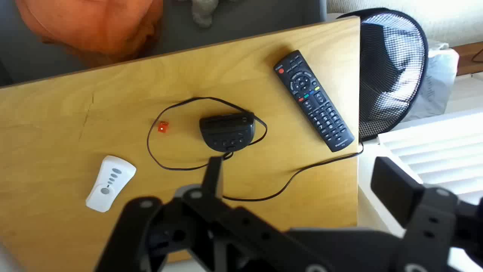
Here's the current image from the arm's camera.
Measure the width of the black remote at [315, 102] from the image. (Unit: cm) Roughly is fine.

5 centimetres

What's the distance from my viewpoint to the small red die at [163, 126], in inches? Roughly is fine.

21 inches

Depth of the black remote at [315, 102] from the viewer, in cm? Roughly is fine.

51 centimetres

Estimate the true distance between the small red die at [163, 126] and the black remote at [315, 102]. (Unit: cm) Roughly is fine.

29 centimetres

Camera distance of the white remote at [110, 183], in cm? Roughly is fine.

55 centimetres

